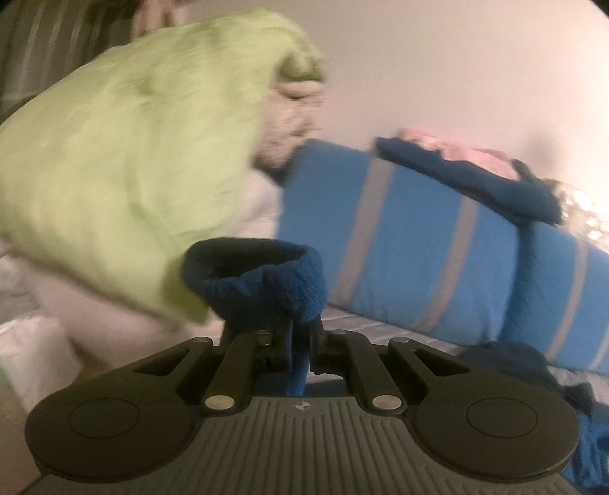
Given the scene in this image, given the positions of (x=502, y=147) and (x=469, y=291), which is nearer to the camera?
(x=469, y=291)

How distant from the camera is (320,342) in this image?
9.8 cm

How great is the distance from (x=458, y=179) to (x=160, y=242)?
1.798ft

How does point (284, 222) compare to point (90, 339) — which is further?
point (284, 222)

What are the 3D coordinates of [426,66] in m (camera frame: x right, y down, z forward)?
(0.397, -0.579, 0.669)

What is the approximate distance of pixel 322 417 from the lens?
0.056 m

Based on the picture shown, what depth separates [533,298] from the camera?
45.9 centimetres

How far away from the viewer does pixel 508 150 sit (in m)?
0.657

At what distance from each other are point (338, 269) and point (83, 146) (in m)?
0.458

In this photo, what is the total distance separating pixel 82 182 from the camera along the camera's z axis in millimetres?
184

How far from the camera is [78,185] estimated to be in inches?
7.14

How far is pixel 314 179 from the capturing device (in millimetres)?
527

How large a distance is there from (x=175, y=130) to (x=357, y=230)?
1.224ft

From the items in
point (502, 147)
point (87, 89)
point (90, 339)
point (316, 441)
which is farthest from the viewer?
point (502, 147)

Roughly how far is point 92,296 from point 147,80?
24.8 cm

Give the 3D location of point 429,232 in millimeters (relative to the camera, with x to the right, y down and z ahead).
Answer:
(252, -38, 502)

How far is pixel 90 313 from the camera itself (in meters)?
0.260

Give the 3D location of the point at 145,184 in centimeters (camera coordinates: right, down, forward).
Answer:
(-13.6, -5.9, 21.6)

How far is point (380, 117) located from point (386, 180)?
39.6cm

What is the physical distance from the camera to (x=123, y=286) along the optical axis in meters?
0.212

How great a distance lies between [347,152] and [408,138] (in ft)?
0.664

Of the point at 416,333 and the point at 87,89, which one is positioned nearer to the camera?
the point at 87,89

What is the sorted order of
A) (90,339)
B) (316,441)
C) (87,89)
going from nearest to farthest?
(316,441) < (87,89) < (90,339)
